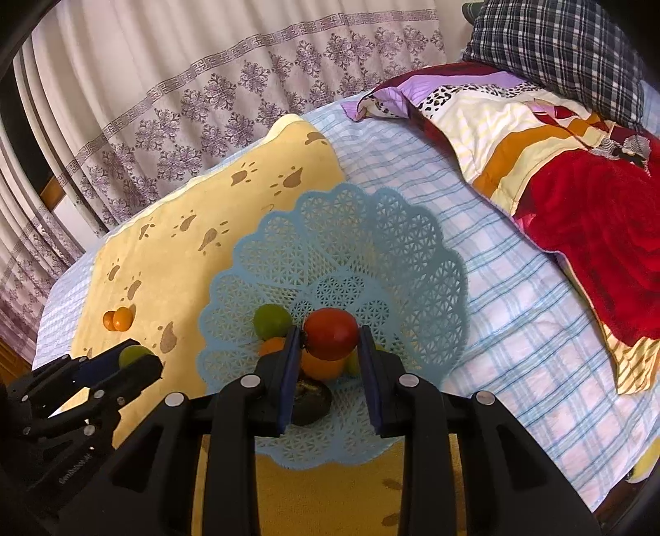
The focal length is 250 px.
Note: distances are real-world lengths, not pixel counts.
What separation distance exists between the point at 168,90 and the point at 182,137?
18.0cm

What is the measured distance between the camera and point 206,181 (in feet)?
1.598

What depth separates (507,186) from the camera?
193mm

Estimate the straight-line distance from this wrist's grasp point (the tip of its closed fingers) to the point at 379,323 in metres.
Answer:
0.072

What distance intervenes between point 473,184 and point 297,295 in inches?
8.69

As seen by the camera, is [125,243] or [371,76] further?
[371,76]

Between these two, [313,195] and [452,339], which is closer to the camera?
[452,339]

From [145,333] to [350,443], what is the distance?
12.65 inches

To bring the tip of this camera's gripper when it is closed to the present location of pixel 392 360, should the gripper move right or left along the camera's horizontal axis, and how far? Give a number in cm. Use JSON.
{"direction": "right", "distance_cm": 2.4}

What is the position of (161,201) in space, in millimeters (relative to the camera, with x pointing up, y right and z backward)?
(172, -410, -514)

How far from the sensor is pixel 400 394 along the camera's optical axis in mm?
73

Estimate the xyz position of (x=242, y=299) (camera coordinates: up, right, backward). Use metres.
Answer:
(-0.027, -0.081, -0.233)

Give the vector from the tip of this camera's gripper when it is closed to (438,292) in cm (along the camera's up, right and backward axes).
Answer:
(2.3, 6.9, -2.0)

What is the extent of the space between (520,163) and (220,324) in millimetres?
330

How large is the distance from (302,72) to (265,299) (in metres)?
0.822

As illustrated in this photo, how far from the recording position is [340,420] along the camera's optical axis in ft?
0.485

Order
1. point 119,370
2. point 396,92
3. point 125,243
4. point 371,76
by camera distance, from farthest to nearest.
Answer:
point 371,76, point 125,243, point 396,92, point 119,370

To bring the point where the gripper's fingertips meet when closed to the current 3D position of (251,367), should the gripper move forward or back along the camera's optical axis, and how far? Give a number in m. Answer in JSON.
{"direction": "forward", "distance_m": 0.070}

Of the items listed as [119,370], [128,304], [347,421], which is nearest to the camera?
[119,370]

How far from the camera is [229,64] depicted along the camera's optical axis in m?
0.565

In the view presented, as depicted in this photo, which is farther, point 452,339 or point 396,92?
point 396,92

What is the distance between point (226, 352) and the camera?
0.202 m

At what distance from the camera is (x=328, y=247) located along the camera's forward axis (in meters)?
0.236

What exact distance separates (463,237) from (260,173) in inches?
13.86

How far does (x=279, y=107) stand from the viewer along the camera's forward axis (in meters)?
0.691

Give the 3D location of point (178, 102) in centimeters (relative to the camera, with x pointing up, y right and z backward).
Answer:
(54.8, -48.3, -58.1)

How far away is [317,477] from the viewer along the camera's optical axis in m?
0.128
